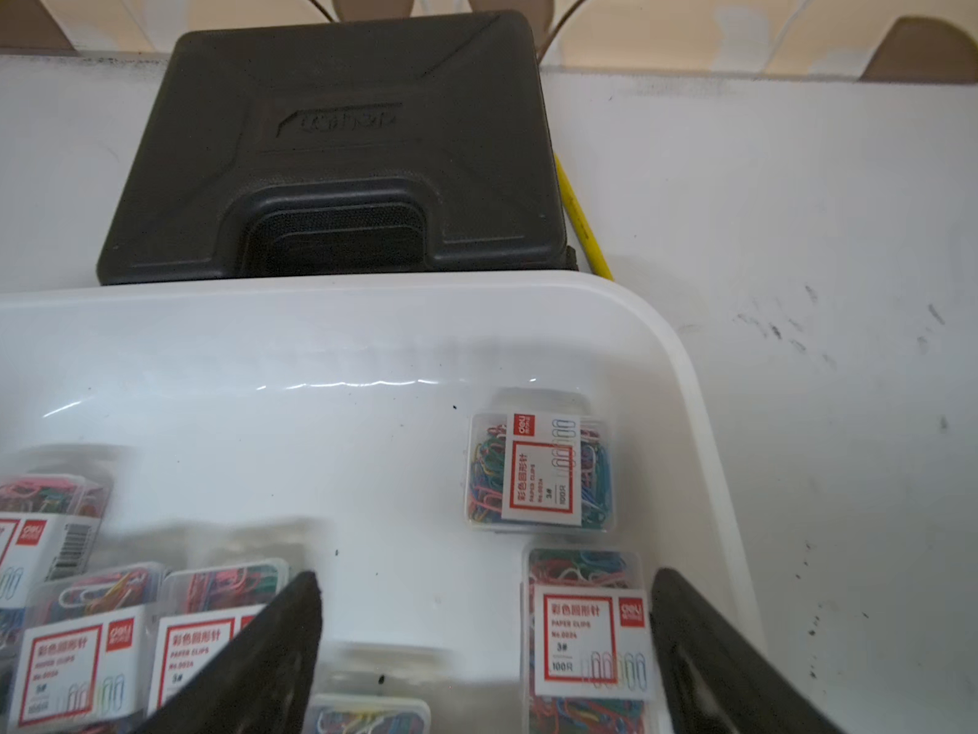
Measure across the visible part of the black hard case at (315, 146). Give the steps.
Physical size ≈ 23.3 cm
Edge pixels: (137, 153), (550, 139)
Size in pixels = √((550 − 137)² + (153 − 139)²) = 413 px
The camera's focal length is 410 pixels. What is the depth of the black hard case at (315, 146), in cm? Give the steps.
Distance from the camera = focal length × physical size ÷ size in pixels = 410 × 23.3 ÷ 413 = 23.1 cm
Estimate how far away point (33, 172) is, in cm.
32.5
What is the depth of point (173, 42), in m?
0.34
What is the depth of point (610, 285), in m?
0.18
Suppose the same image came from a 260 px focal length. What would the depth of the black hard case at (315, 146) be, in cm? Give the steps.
Distance from the camera = focal length × physical size ÷ size in pixels = 260 × 23.3 ÷ 413 = 14.7 cm
